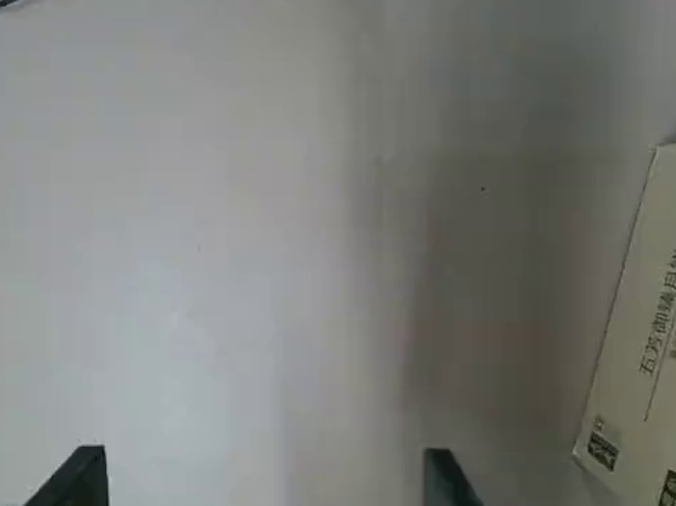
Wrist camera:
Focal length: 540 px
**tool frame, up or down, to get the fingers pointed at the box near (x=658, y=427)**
down

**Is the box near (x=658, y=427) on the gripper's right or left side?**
right

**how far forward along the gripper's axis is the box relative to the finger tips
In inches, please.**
11.7 inches

